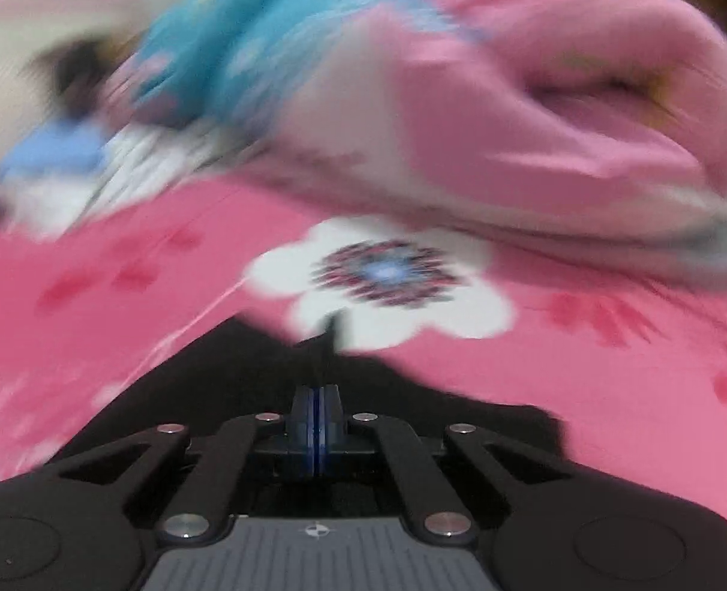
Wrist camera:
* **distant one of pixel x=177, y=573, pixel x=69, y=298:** pixel x=69, y=298
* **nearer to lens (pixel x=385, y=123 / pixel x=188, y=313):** pixel x=188, y=313
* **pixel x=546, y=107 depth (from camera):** 48 centimeters
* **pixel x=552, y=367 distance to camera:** 30 centimeters
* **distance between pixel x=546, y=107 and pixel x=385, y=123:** 22 centimeters
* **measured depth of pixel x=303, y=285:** 39 centimeters
